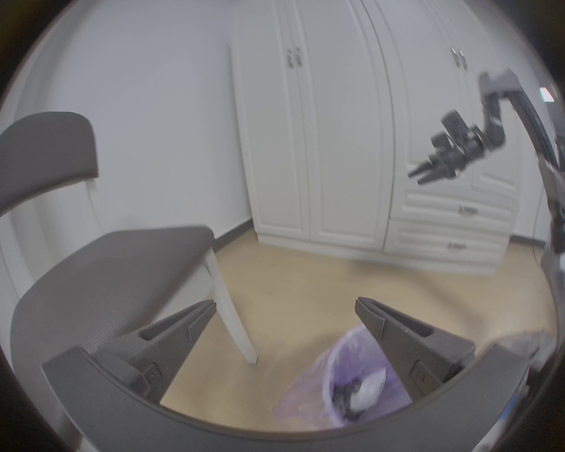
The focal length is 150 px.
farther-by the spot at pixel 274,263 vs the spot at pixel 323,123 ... 24.9 cm
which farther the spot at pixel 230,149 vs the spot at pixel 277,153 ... The spot at pixel 230,149
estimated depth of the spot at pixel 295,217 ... 84.8 cm
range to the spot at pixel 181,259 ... 14.3 cm
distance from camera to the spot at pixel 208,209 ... 91.2 cm
